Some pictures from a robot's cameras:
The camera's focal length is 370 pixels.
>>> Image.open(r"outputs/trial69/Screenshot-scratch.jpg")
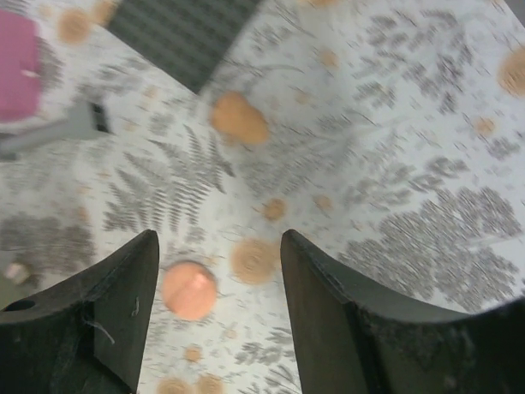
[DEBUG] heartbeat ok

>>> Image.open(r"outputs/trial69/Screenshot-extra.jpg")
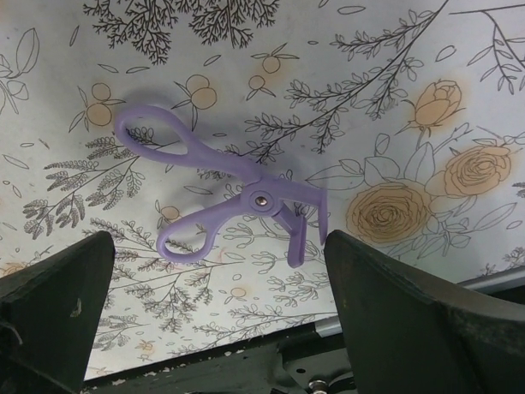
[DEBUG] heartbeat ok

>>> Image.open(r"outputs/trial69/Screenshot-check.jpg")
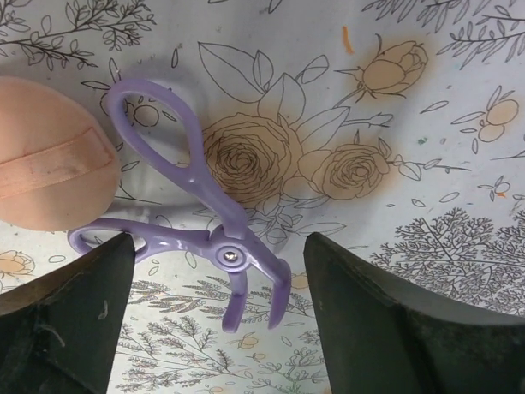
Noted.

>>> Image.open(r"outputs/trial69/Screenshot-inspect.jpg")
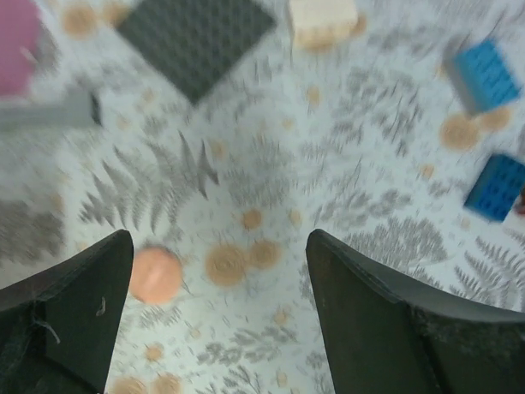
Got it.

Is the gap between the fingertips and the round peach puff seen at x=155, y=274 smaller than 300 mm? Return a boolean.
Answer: True
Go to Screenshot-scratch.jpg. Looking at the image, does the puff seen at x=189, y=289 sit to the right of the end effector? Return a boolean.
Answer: False
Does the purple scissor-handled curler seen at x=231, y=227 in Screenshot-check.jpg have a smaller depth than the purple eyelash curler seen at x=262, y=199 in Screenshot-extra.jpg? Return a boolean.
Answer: True
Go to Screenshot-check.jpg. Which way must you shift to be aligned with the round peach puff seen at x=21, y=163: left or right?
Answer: left
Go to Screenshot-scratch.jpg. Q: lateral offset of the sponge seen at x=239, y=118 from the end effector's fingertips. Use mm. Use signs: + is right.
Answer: +17
